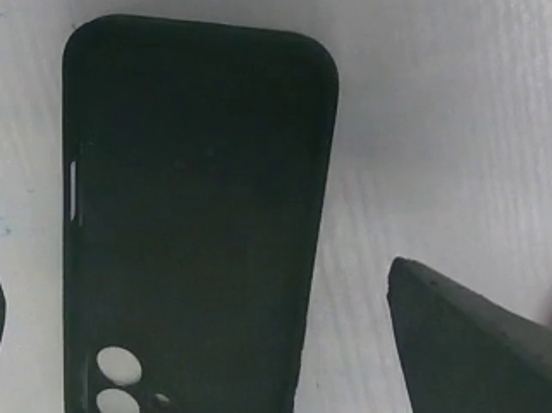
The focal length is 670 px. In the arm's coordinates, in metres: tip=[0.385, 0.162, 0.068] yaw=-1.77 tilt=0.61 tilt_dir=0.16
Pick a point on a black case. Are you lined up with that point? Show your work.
Black case: pixel (196, 131)
Where the gripper would land, going straight down: (238, 204)
Offset right in the picture ≈ -0.011 m
Offset up in the picture ≈ 0.021 m
Picture right, in the arm's axes = (cos(yaw), sin(yaw)) = (cos(-1.77), sin(-1.77)) = (-0.198, -0.980)
Picture up, in the arm's axes = (-sin(yaw), cos(yaw)) = (0.980, -0.198)
Move = offset right × picture right + offset up × picture up = -0.011 × (-0.198, -0.980) + 0.021 × (0.980, -0.198) = (0.023, 0.007) m
New position = tip + move = (0.385, 0.162) + (0.023, 0.007) = (0.408, 0.169) m
Length of the move = √(0.023² + 0.007²) = 0.024 m
Lined up (within 0.02 m)? 0.024 ≥ 0.02, so no
